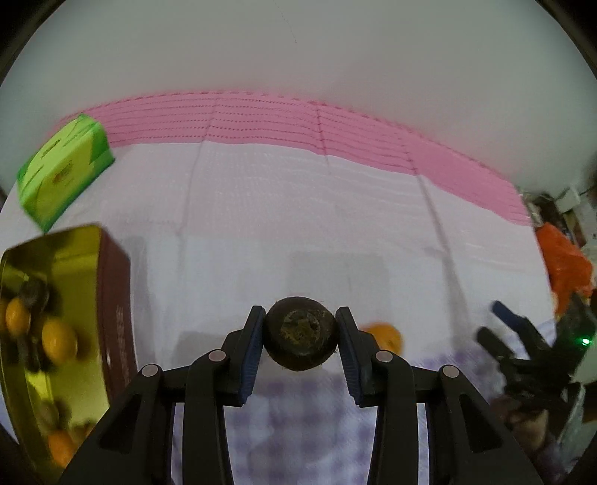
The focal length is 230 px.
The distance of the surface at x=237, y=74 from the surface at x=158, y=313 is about 0.35 metres.
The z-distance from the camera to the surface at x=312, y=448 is 0.13 metres.
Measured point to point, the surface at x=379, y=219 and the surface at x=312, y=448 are 0.23 metres apart.
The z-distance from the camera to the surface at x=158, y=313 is 0.15 metres.
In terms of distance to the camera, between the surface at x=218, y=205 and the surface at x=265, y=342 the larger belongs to the surface at x=218, y=205.
